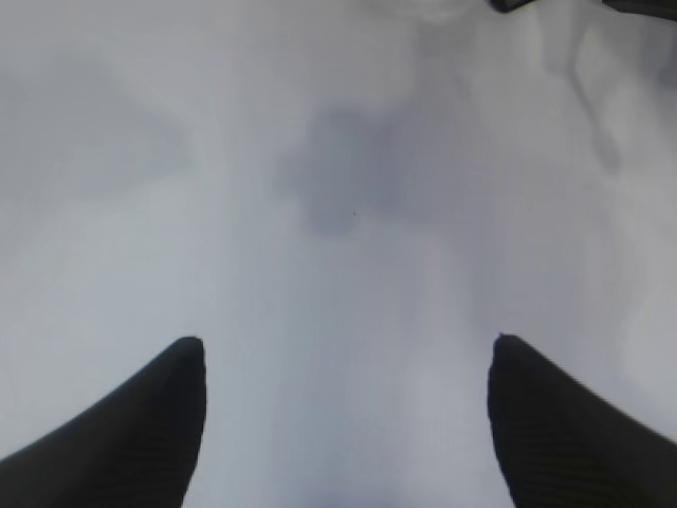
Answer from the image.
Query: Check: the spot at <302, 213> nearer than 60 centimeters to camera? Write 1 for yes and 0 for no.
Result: 1
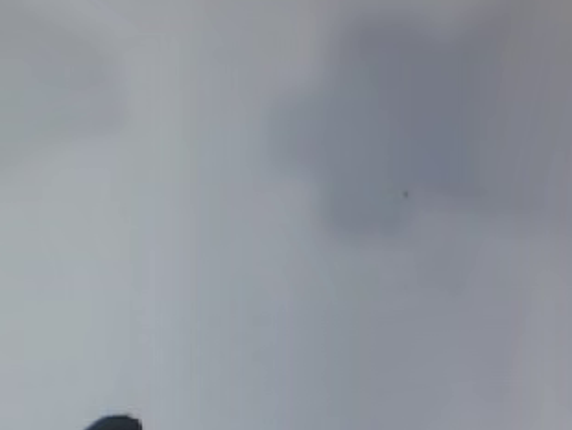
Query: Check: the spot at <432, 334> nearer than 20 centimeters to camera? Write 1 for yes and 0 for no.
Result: 0
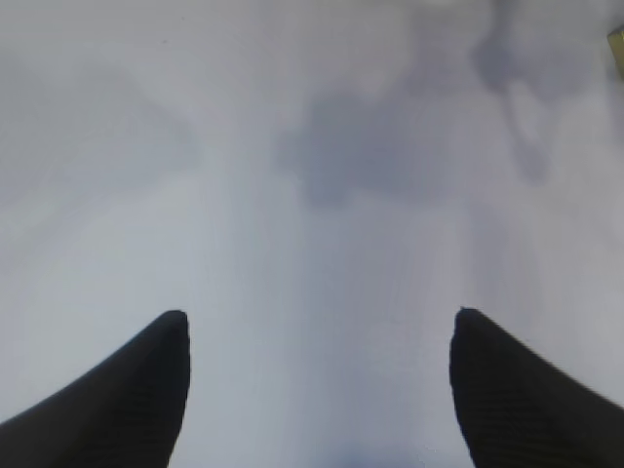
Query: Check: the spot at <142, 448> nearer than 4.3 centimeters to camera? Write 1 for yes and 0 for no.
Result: 0
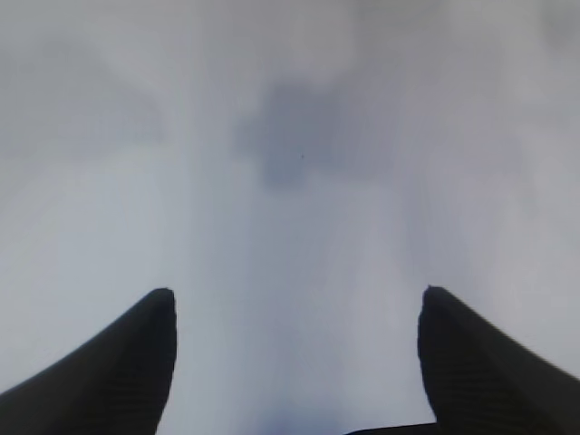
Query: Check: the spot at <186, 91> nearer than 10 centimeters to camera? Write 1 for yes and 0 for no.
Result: 0
